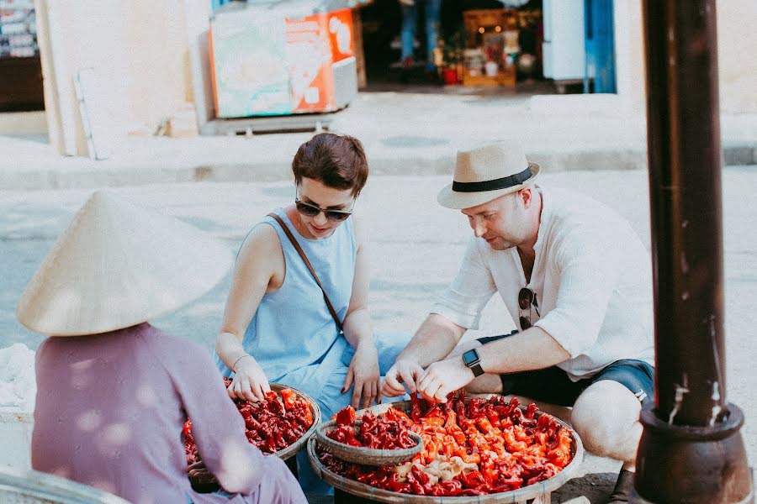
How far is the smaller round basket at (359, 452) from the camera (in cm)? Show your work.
Edges: (314, 437), (419, 452)
Real span ~ 32.2 cm
Span in pixels = sqrt((419 - 314)**2 + (452 - 437)**2) = 106 px
Focal length ~ 980 px
Distance from the camera = focal length * real span / span in pixels = 980 * 32.2 / 106 = 297.7 cm
